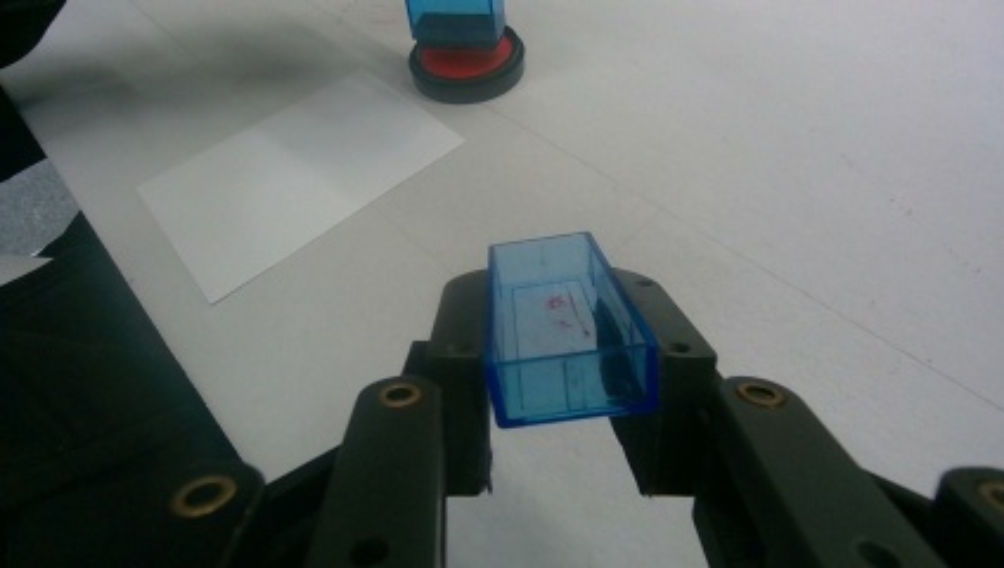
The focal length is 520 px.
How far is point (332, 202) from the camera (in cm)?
25.9
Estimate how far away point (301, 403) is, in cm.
19.8
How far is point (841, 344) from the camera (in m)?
0.195
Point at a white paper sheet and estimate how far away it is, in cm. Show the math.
Pixel: (271, 188)
Opposite edges: (173, 247), (405, 99)
Size in pixels = √((405 − 173)² + (247 − 99)²) = 275 px
Physical size ≈ 14.7 cm
Distance = focal length × physical size ÷ size in pixels = 520 × 14.7 ÷ 275 = 27.8 cm
